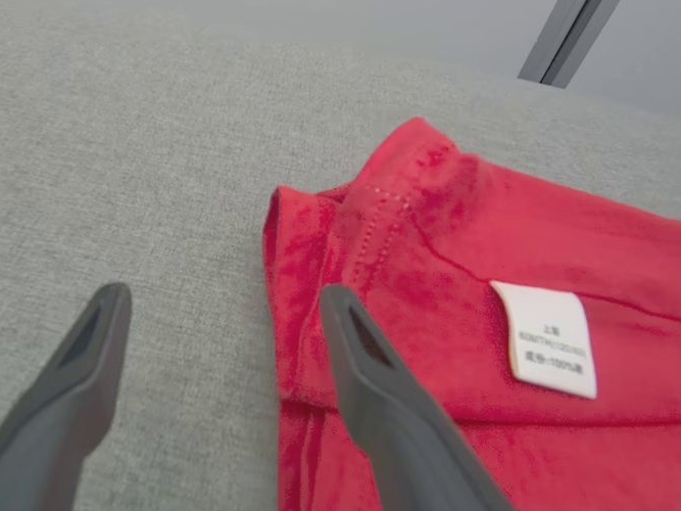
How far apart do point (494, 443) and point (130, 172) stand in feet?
0.51

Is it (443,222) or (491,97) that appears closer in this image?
(443,222)

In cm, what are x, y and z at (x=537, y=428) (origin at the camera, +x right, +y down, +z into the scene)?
(5.4, 4.9, 15.1)

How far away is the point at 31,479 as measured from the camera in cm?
6.1

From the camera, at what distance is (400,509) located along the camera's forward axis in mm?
70

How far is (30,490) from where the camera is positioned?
0.06 meters

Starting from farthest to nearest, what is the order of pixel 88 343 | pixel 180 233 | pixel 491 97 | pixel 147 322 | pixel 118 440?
pixel 491 97
pixel 180 233
pixel 147 322
pixel 118 440
pixel 88 343

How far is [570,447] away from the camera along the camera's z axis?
0.15 m

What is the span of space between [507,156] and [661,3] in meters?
0.51

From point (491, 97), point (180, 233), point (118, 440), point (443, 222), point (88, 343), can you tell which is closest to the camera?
point (88, 343)

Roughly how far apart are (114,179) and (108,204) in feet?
0.05

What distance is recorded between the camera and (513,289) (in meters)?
0.18

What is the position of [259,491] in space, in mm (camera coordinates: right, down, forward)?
(-20, 58, 120)

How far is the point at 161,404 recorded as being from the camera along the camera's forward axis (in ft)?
0.41

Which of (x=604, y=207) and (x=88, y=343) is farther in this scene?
(x=604, y=207)

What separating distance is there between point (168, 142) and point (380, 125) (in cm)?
10.6

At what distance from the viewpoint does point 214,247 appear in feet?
0.56

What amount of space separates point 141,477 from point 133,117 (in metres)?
0.16

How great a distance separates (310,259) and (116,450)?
81 mm

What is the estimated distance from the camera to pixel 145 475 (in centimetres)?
11.4

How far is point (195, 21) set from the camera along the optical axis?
321 millimetres

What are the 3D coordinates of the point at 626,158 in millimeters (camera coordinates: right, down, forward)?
(146, -50, 289)

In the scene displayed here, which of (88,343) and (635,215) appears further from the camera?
(635,215)
